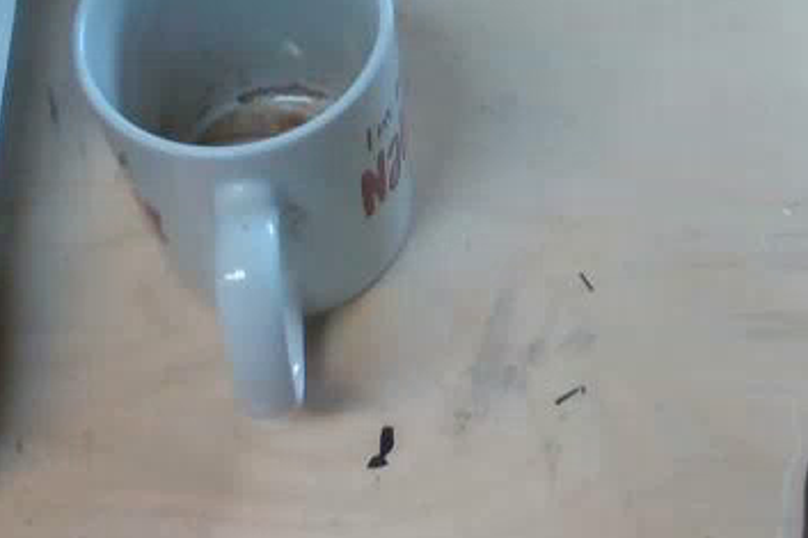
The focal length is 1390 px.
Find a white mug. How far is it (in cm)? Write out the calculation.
Position in the image: (234, 21)
Edge pixels: (143, 204), (399, 76)
Size in pixels = sqrt((399 - 143)^2 + (204 - 76)^2) = 286 px
Real size: about 7.6 cm
Depth = focal length * real size / size in pixels = 1390 * 7.6 / 286 = 36.9 cm
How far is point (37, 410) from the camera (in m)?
0.414
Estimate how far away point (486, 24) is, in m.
0.468
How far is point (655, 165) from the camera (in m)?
0.436
